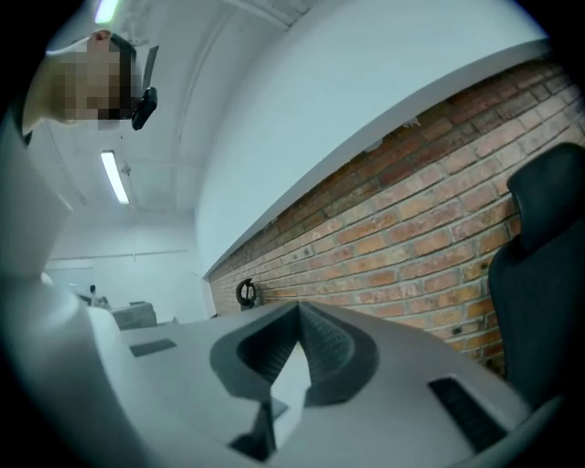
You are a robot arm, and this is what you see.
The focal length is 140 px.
depth from camera for the spot at (338, 303)
(Unit: centimetres) Format: JSON
Answer: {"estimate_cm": 52.3}
Seen from the camera, which is farther off, the spot at (213, 260) or the spot at (189, 283)? Format: JSON
Answer: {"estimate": "spot at (189, 283)"}
What depth does the camera see the spot at (262, 262) at in centimetres? Format: JSON
Answer: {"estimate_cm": 93.2}
Quick one: depth of the spot at (397, 288) in centimetres? Format: JSON
Answer: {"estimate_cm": 37.0}
Give me the range from the camera to the spot at (317, 154). (Unit: centimetres) Format: JSON
Answer: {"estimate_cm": 39.9}
